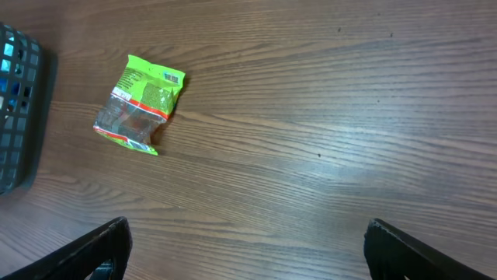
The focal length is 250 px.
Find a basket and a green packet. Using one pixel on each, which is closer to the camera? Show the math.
Basket: pixel (28, 71), depth ~ 53.6 cm
Green packet: pixel (138, 108), depth ~ 44.1 cm
Comparison: 44.1 < 53.6
Closer to the camera: green packet
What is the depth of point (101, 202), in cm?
49.5
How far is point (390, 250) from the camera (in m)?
0.08
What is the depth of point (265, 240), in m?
0.36
